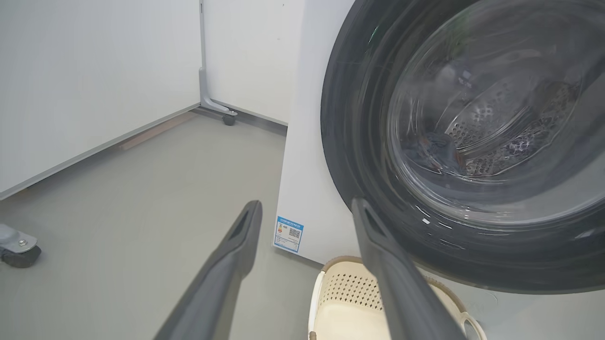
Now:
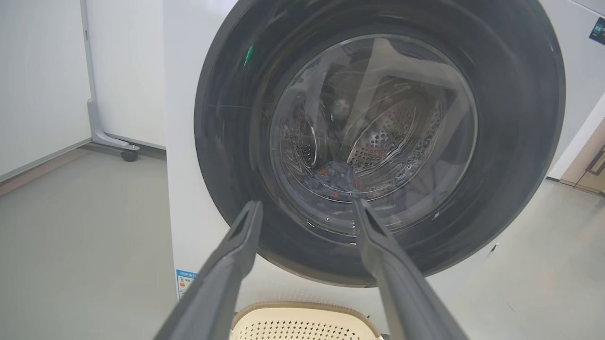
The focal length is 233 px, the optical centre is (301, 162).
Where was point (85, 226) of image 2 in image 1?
[199, 173]
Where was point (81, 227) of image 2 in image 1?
[196, 173]
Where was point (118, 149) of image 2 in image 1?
[220, 114]
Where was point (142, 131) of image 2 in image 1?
[240, 99]
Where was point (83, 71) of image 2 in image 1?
[197, 42]
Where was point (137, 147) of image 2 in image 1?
[235, 113]
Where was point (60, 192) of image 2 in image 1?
[180, 145]
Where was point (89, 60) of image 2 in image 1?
[202, 33]
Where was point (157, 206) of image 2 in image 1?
[252, 164]
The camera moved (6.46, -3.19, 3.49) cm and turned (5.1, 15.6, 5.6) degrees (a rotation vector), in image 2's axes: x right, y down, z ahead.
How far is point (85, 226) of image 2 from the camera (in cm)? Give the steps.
In image 1: (199, 173)
Lens distortion: too large to triangulate
Estimated depth ~ 59.0 cm
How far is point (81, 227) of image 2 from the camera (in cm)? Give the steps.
In image 1: (196, 173)
Lens distortion: too large to triangulate
Estimated depth ~ 58.4 cm
